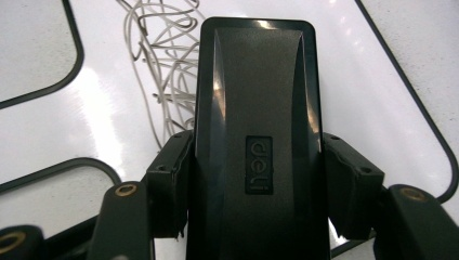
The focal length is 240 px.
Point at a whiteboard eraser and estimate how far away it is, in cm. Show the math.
Position in the image: (254, 141)
Endpoints: (195, 138), (319, 138)
Apparent span = 319 - 195 = 124 px
Physical span ≈ 4.1 cm
Distance = focal length · physical span / apparent span = 240 · 4.1 / 124 = 7.9 cm
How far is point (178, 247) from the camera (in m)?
0.092
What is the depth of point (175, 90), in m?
0.120
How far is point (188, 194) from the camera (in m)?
0.075
